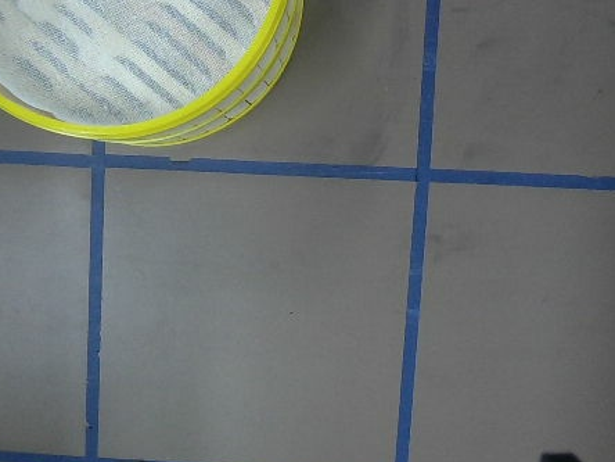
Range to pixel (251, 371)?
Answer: Relative to the camera, pixel (251, 371) sits at a depth of 49.6 centimeters.
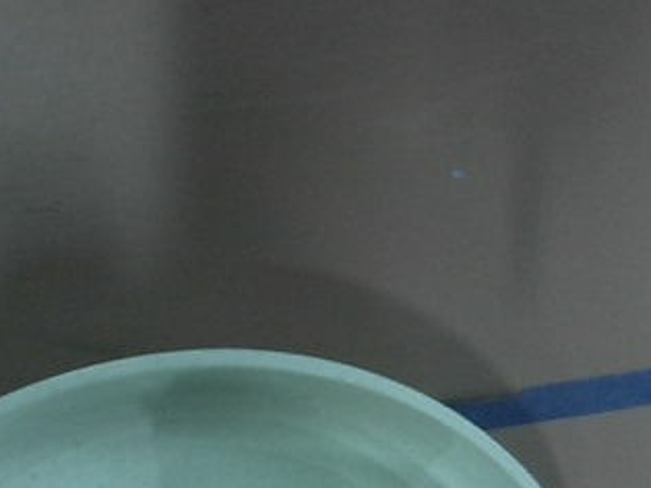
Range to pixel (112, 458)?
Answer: Relative to the camera, pixel (112, 458) sits at a depth of 21.1 centimeters.
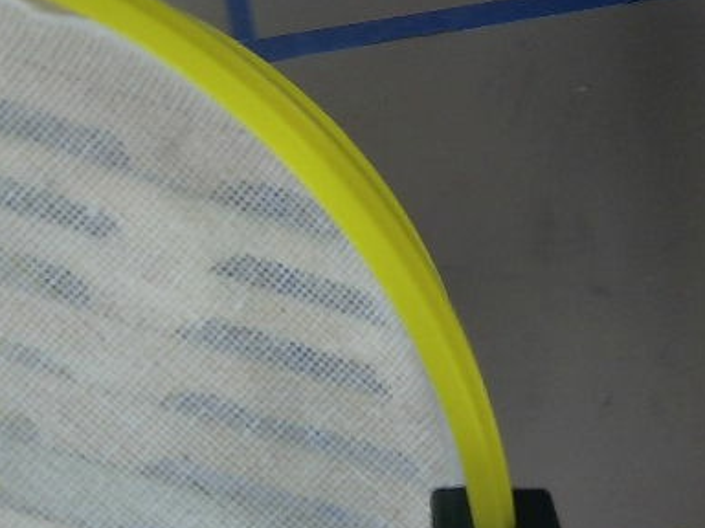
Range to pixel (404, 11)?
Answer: Relative to the camera, pixel (404, 11) sits at a depth of 35.4 centimeters.
